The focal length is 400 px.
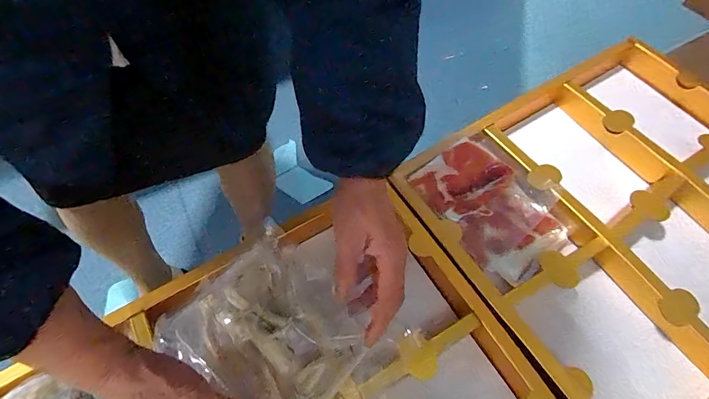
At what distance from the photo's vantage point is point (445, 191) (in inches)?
18.62

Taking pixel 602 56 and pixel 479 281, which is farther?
pixel 602 56

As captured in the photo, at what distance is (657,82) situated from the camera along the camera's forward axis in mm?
608

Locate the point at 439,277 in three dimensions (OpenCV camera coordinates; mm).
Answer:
(93, 86, 434)

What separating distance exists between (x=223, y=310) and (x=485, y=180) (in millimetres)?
332

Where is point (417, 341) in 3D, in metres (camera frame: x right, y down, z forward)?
(0.057, 0.130, 0.362)

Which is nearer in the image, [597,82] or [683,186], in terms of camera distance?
[683,186]

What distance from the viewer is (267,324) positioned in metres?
0.363

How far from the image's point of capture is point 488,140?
51.0 cm

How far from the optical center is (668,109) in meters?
0.598

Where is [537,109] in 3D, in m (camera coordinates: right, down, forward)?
(0.287, -0.141, 0.621)

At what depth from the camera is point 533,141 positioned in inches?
24.13

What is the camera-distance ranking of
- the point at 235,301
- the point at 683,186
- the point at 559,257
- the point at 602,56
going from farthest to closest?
the point at 602,56, the point at 683,186, the point at 559,257, the point at 235,301

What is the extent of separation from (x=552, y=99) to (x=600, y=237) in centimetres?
25.4

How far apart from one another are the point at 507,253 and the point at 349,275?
21.4 centimetres

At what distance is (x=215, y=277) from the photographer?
1.353ft

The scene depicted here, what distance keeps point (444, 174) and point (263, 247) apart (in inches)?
9.04

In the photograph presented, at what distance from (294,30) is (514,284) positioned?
352 millimetres

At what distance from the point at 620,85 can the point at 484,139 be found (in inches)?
11.99

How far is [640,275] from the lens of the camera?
1.382 ft

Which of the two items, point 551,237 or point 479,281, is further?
point 551,237

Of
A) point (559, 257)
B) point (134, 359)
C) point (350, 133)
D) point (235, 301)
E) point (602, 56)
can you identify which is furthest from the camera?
point (602, 56)

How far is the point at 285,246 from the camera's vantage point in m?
0.419
